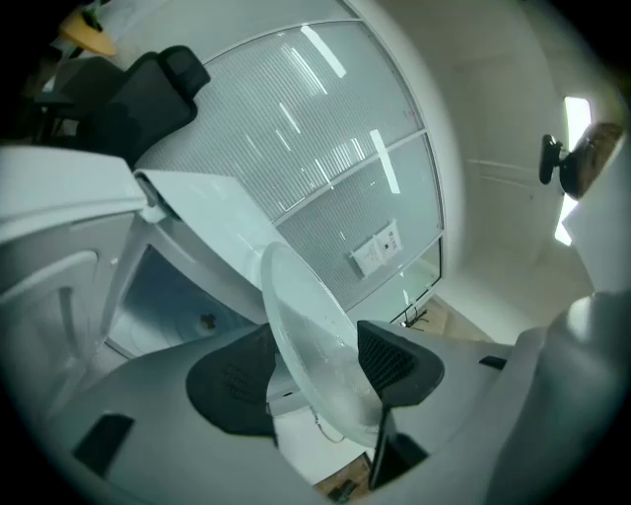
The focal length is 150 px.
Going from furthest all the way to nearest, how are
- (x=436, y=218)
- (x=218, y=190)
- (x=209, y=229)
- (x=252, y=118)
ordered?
(x=436, y=218) > (x=252, y=118) > (x=218, y=190) > (x=209, y=229)

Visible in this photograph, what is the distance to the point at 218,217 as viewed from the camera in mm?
111

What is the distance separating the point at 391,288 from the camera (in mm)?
1488

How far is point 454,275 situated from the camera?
181.6cm

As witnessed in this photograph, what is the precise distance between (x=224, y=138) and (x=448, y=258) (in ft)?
8.29

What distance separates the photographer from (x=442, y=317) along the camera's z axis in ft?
8.80

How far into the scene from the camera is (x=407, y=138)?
0.84m

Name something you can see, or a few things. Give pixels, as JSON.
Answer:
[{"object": "big blind-covered glass wall", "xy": [295, 128]}]

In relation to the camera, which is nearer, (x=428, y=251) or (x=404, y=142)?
(x=404, y=142)

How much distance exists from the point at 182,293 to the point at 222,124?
2.739ft

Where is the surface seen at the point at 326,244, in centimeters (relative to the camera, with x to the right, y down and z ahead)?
(7.1, -4.8, 101.0)

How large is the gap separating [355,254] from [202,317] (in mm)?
1020

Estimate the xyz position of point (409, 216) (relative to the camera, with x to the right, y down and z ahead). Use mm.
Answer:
(792, -295, 1130)

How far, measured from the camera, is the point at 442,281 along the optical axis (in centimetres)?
180.3

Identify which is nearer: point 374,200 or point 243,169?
point 243,169

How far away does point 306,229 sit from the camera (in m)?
0.93

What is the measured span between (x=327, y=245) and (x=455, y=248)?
1.83 m

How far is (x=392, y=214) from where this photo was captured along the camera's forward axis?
1072 mm
